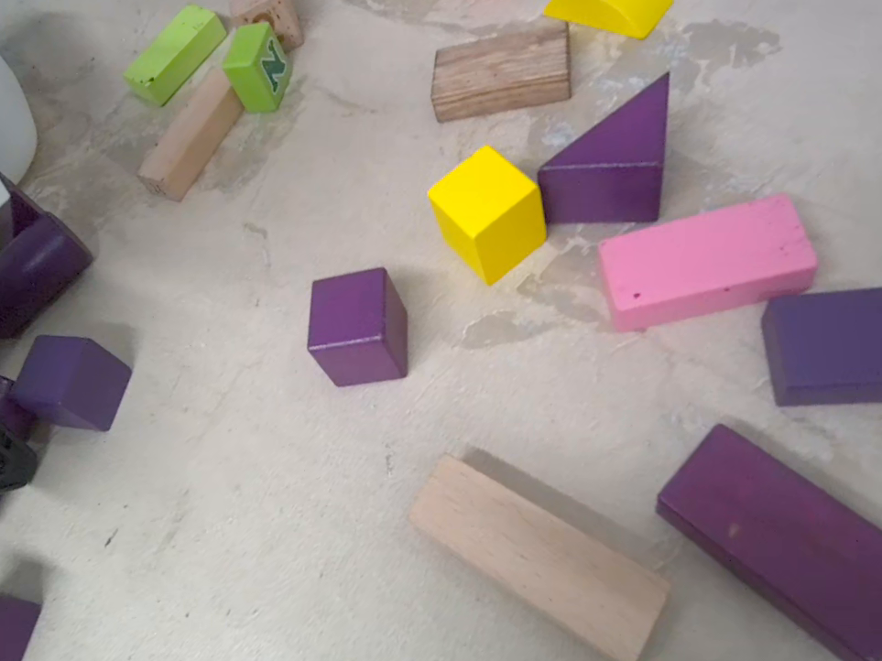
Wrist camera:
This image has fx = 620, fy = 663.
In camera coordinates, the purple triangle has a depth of twenty-one centimetres.
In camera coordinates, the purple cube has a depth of twenty-two centimetres.
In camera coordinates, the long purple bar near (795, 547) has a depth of sixteen centimetres.
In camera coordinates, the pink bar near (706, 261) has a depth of twenty centimetres.
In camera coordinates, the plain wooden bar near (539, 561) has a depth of eighteen centimetres.
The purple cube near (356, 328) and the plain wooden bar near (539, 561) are nine centimetres apart.
